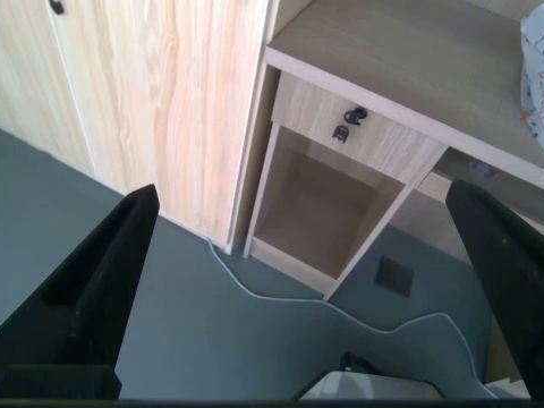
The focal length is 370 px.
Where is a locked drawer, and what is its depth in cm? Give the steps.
Pixel: (391, 147)
Endpoints: (277, 95), (432, 167)
Size in pixels = sqrt((432 - 277)**2 + (167 - 95)**2) = 171 px
Actual size ~ 28.7 cm
Depth = focal length * actual size / size in pixels = 370 * 28.7 / 171 = 62.1 cm
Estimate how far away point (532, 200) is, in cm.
61.3
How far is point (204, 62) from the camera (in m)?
0.646
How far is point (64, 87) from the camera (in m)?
0.877
